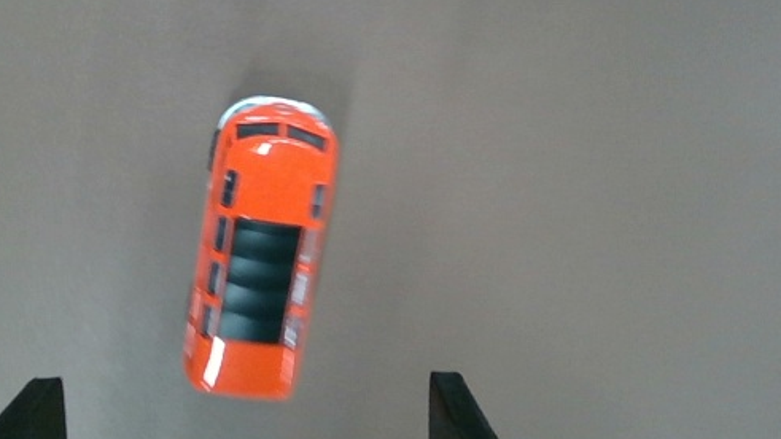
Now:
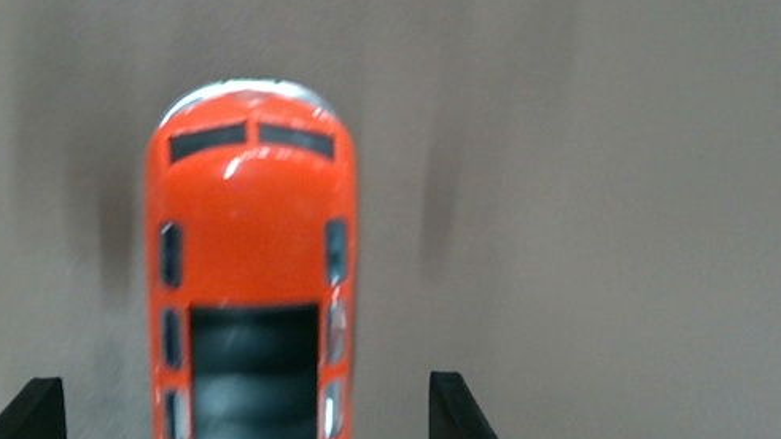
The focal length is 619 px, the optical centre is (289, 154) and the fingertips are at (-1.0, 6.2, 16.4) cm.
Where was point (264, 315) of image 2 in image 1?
[273, 229]
